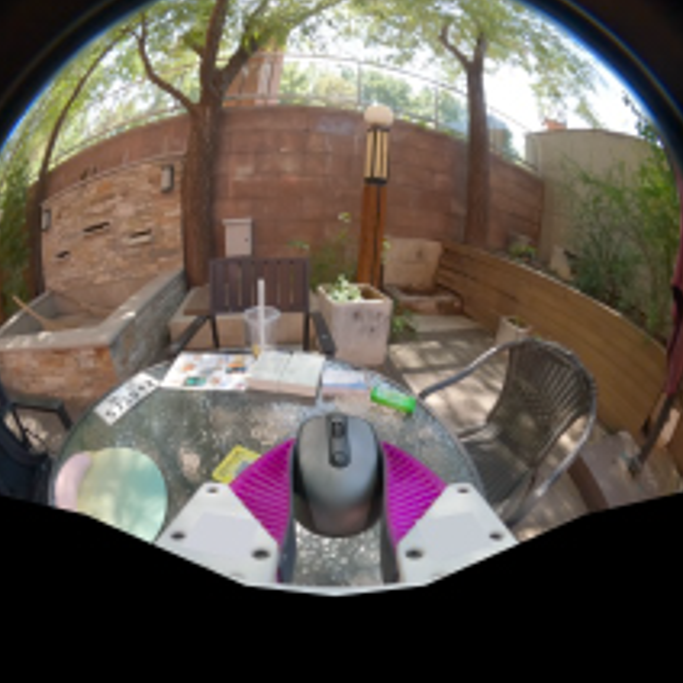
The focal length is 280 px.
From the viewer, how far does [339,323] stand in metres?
1.839

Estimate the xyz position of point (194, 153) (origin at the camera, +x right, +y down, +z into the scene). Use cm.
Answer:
(-154.9, -201.2, 217.5)

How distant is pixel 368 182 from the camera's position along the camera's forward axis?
6.651ft

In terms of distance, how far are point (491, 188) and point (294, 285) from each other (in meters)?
4.033

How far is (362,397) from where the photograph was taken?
1.900ft

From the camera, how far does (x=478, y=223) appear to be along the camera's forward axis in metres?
2.965

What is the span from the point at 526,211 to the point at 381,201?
3.654 metres

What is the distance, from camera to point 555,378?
0.770 meters

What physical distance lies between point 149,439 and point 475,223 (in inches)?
143.49

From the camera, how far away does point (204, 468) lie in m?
0.377

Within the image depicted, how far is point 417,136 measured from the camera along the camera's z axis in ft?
9.656

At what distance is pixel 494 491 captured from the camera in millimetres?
736

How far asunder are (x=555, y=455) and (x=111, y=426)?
6.972 ft

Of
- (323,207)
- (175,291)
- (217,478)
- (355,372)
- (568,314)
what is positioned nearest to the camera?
(217,478)

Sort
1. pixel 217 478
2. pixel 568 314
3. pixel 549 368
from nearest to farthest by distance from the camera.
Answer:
pixel 217 478 → pixel 549 368 → pixel 568 314

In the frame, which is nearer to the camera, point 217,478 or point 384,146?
point 217,478

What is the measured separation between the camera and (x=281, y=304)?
131.8cm

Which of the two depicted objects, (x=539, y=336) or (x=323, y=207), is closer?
(x=539, y=336)

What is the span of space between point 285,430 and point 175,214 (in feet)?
10.241

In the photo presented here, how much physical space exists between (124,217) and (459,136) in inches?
181.97

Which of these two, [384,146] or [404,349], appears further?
[404,349]

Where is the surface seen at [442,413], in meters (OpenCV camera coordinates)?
(0.641, 0.456, 1.660)

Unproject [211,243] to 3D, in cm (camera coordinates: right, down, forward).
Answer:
(-156.2, -118.3, 298.6)
